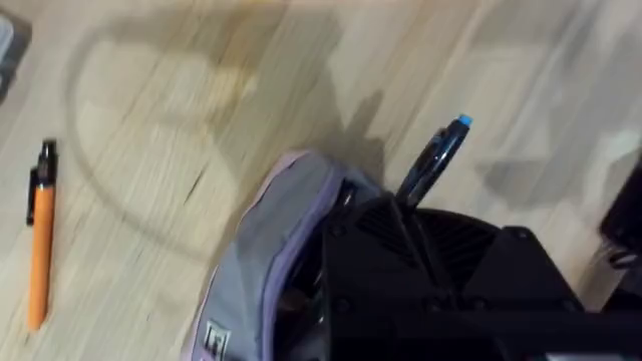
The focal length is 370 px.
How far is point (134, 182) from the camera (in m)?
0.275
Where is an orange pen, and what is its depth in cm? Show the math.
Pixel: (41, 247)
Opposite edges: (33, 330), (45, 139)
Size in the image = sqrt((45 - 33)**2 + (330 - 139)**2) = 191 px
Physical size ~ 14.4 cm
Distance from the camera = focal length * physical size / size in the image = 370 * 14.4 / 191 = 27.9 cm
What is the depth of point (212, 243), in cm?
29.7
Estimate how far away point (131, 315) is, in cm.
29.4
